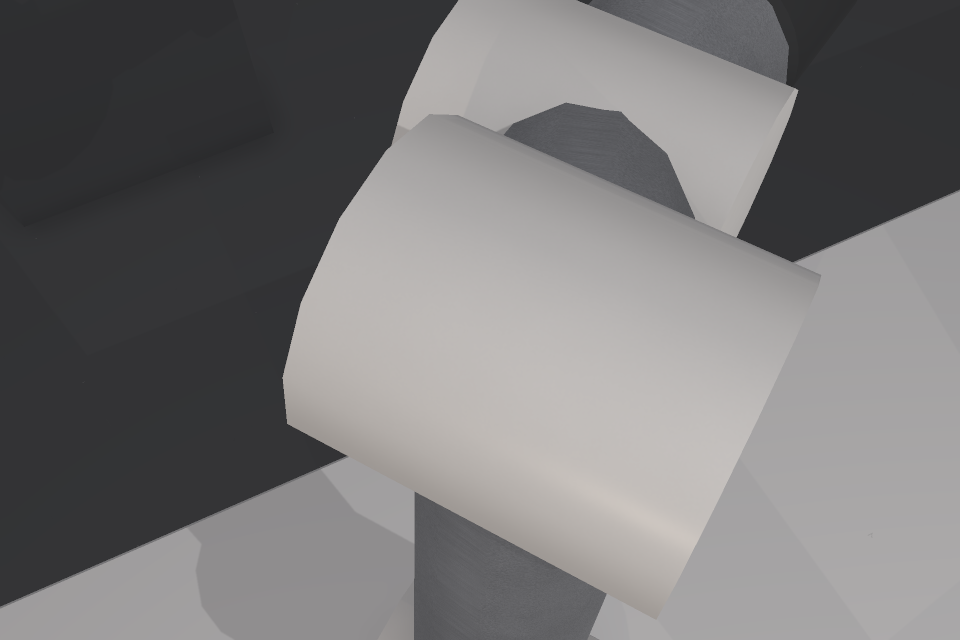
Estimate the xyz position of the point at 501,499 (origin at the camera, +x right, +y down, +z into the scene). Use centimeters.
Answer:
(0.5, 4.0, 24.9)

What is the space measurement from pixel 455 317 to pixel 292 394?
0.048m

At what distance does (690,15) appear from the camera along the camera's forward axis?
35.0 centimetres

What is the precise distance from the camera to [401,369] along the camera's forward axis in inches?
9.65

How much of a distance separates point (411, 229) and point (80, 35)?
1254 millimetres

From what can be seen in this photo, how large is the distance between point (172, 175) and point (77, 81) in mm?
253

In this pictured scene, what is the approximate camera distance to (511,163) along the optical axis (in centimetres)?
26.1

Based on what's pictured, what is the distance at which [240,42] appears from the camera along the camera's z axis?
1.489 metres

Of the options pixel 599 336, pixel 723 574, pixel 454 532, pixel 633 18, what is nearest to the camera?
pixel 599 336

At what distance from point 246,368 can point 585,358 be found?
52.13 inches

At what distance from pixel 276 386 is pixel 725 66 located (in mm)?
1232

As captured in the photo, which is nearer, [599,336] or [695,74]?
[599,336]

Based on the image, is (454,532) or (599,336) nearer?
(599,336)

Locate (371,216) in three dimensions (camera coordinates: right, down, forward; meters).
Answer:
(-0.024, -0.023, 0.248)

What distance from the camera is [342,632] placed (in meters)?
0.694

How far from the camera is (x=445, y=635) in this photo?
0.386 metres

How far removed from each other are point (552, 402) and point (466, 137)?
70 millimetres

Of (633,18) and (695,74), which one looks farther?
(633,18)

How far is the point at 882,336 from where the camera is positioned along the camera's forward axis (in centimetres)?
77.5

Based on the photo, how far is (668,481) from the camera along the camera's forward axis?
22.9 cm

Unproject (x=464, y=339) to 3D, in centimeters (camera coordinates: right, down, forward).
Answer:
(-0.3, 0.4, 24.0)

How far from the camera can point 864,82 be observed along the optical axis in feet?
5.591

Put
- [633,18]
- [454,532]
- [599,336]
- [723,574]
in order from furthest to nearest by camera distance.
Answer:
[723,574] > [633,18] > [454,532] > [599,336]
